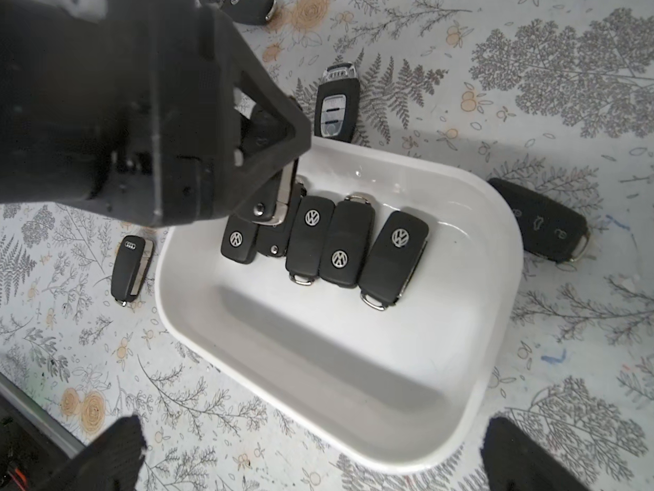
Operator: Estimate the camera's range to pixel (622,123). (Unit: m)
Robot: 0.239 m.
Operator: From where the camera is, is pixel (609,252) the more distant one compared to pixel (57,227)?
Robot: No.
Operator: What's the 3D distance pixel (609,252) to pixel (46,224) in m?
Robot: 0.608 m.
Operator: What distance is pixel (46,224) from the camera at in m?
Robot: 0.466 m.
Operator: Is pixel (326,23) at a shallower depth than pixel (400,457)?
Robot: No.
